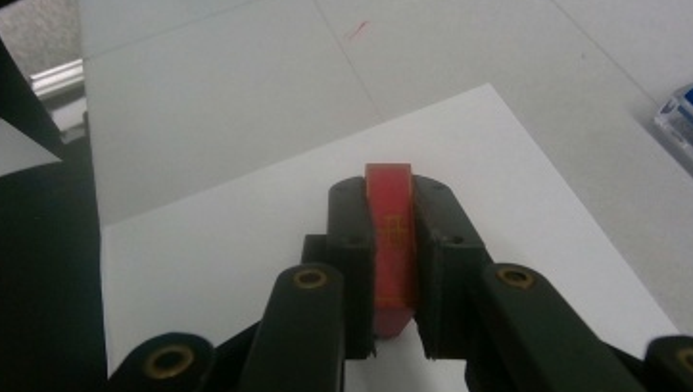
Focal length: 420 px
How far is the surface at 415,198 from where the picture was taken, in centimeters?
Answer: 9.8 cm
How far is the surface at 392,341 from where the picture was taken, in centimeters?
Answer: 12.0 cm
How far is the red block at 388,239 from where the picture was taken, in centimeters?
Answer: 9.5 cm
